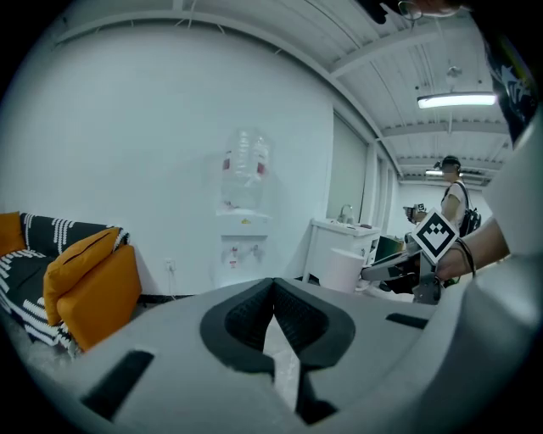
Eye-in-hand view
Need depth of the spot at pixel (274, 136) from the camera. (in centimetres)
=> Depth: 102.1 centimetres.
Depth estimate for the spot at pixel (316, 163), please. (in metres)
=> 1.307 metres.
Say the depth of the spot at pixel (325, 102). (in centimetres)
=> Somewhere near 129.0 centimetres.
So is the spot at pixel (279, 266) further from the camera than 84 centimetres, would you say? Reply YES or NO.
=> YES
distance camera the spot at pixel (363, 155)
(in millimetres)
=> I'd say 2191 millimetres.
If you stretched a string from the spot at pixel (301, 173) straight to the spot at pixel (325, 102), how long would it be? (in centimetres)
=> That's roughly 115.2 centimetres.
